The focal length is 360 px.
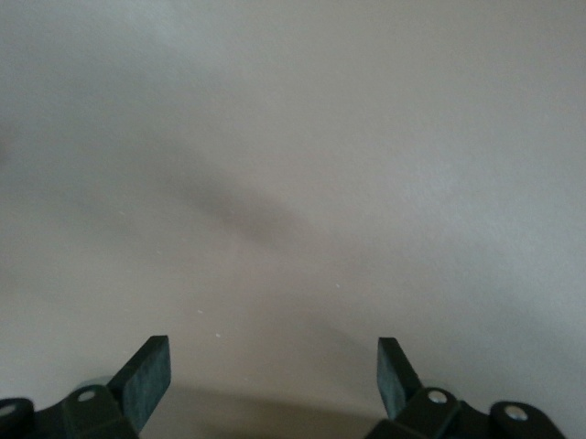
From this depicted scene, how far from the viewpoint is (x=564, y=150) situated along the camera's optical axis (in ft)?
0.846

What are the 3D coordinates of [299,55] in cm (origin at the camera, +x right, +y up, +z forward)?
(0.3, 11.9, 25.1)

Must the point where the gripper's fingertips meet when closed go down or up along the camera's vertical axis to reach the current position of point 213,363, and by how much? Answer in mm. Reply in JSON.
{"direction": "down", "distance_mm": 60}

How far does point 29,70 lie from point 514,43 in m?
0.348

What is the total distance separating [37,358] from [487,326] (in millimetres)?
392

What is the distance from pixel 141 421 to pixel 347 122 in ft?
0.716

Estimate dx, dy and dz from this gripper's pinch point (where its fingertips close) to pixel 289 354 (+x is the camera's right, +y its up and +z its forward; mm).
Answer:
(5, -50, 140)

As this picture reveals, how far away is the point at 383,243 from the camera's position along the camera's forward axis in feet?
0.916

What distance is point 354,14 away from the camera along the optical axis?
24.3cm

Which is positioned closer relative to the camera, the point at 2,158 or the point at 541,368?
the point at 2,158

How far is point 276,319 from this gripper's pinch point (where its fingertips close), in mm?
134

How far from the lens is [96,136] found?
26.9 cm

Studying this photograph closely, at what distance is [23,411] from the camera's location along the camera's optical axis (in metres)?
0.097

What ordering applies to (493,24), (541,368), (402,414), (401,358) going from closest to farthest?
1. (402,414)
2. (401,358)
3. (493,24)
4. (541,368)

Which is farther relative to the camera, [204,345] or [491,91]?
[204,345]

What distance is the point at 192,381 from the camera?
313 millimetres

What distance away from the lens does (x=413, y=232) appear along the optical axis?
27.6cm

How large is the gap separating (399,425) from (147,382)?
90 millimetres

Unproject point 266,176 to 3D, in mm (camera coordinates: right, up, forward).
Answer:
(-22, 35, 271)

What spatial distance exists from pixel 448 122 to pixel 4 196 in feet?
1.147

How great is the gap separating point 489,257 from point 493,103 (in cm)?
11.6

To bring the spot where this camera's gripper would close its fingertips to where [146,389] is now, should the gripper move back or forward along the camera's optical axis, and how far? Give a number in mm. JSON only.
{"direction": "back", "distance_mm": 37}

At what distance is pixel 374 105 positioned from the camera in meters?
0.256

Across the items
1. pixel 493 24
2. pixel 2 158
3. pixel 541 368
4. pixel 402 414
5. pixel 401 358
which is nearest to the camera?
pixel 402 414

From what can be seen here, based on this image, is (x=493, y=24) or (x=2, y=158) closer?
(x=493, y=24)

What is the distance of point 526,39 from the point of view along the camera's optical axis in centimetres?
24.2

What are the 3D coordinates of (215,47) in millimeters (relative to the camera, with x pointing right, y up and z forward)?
(-57, 126, 251)
